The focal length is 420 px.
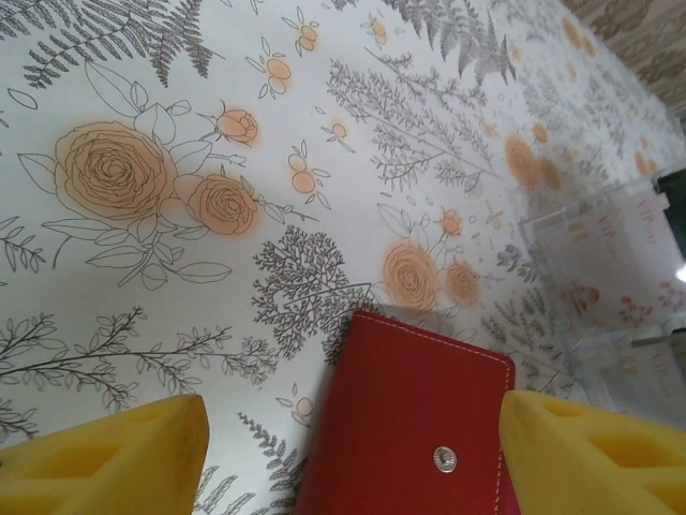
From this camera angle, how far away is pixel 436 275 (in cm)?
23.9

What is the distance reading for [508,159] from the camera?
32.2 cm

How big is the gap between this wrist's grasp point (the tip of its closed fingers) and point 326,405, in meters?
0.082

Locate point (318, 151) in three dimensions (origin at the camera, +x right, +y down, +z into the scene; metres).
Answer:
(-0.014, -0.054, 0.212)

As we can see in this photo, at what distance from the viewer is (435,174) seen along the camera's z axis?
0.264 meters

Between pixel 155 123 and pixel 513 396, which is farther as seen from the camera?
pixel 155 123

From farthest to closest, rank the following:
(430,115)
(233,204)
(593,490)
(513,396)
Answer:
1. (430,115)
2. (233,204)
3. (513,396)
4. (593,490)

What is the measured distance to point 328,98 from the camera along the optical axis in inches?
8.90

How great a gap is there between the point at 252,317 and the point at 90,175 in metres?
0.078

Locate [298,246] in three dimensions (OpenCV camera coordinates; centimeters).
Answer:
(-2.2, -0.5, 19.1)

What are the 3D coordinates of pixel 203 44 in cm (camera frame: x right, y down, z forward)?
(-6.5, -9.7, 18.9)

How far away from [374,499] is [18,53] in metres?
0.201

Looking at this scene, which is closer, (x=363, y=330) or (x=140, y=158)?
(x=140, y=158)

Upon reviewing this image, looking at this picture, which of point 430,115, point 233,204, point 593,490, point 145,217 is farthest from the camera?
point 430,115

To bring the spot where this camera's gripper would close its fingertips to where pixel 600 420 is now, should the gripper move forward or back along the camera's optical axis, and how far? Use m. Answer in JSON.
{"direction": "back", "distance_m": 0.019}

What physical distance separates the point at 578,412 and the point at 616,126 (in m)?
0.531

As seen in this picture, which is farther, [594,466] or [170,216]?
[170,216]

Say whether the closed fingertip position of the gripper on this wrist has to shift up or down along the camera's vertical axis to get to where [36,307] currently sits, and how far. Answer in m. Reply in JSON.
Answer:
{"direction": "up", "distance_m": 0.019}

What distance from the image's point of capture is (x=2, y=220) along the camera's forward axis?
0.425 ft

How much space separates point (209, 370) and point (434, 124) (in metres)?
0.209

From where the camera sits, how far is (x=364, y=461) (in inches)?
6.11

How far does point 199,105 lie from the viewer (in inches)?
7.08

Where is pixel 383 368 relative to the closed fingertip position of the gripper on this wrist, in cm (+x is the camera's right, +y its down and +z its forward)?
(1.4, 1.2, 8.2)

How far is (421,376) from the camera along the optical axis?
174 millimetres

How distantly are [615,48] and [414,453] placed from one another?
0.679 metres

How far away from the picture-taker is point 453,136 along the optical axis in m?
0.286

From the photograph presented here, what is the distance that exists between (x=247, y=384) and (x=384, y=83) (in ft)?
0.637
